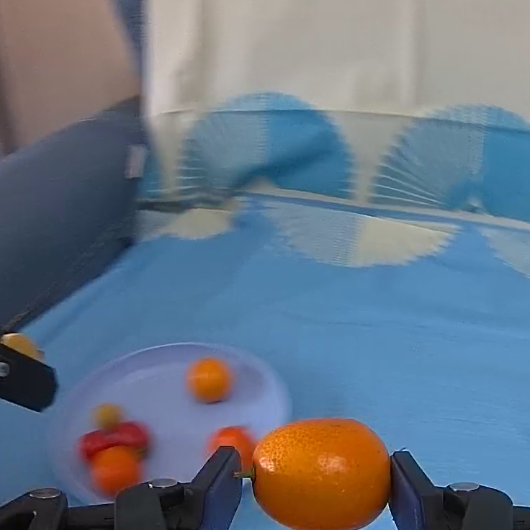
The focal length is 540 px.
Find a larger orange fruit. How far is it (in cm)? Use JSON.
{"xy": [319, 471], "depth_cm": 11.9}
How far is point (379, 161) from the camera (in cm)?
68.5
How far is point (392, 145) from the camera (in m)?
0.671
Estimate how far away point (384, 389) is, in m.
0.463
